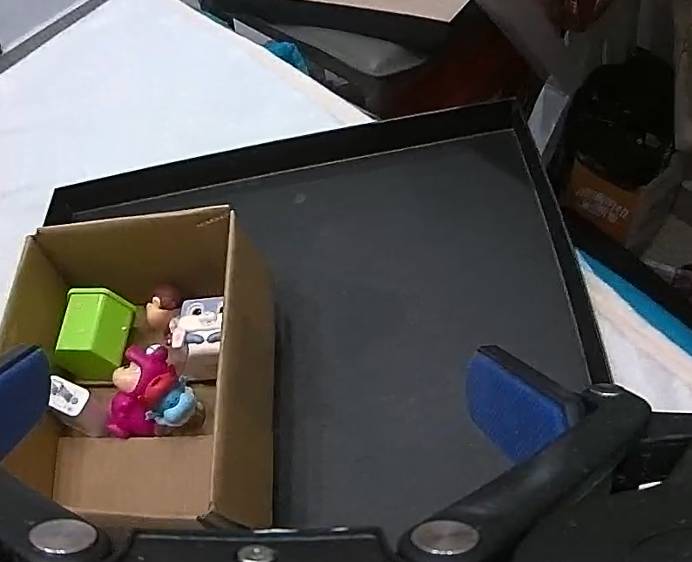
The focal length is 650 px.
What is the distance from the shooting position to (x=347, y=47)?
2.215 ft

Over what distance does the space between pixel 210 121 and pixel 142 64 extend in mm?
156

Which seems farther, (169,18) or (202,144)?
(169,18)

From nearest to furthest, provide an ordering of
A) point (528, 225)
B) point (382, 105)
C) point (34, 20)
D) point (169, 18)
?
1. point (528, 225)
2. point (382, 105)
3. point (169, 18)
4. point (34, 20)

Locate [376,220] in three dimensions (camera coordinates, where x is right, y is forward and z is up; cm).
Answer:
(2.4, 50.0, 4.6)

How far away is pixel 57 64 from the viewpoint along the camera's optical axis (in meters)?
0.730

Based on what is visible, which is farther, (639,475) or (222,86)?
(222,86)

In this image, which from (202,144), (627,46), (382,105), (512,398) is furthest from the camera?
(627,46)

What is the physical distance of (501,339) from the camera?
1.420 ft

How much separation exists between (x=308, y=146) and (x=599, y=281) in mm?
253

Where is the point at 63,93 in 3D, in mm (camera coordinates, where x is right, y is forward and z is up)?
(-330, 688, 216)

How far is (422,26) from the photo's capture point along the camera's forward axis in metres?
0.617

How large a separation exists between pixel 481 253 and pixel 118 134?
389 mm

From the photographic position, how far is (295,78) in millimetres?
621

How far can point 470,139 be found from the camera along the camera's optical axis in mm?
525

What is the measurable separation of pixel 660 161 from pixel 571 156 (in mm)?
127

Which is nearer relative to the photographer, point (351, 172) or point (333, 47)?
point (351, 172)

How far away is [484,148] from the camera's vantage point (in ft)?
1.702

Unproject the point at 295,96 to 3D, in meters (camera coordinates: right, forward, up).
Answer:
(-0.046, 0.605, 0.177)

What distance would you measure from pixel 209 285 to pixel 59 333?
0.115 metres

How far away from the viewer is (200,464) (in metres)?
0.395

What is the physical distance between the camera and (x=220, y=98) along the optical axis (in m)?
0.625

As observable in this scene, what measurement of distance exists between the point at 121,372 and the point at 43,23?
61.41 inches
